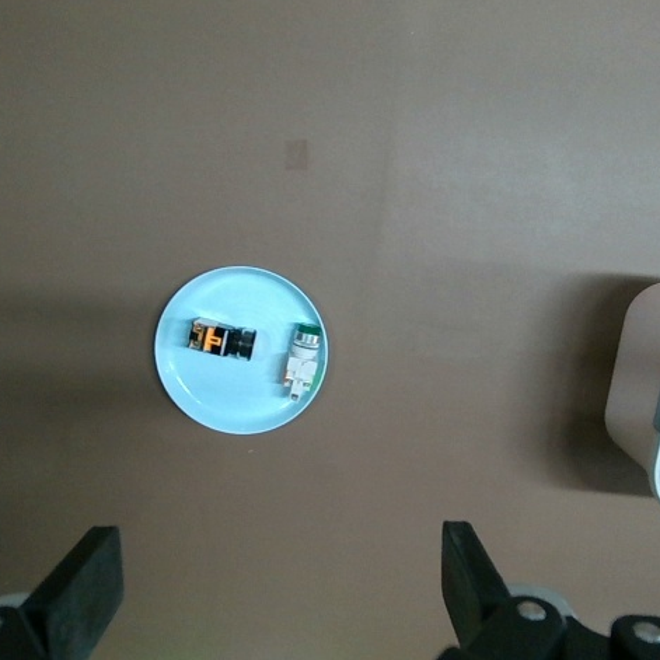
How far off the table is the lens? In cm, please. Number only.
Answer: 58.9
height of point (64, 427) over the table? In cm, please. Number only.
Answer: 0.0
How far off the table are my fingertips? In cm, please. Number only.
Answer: 43.8
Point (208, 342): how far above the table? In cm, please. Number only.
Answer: 3.0
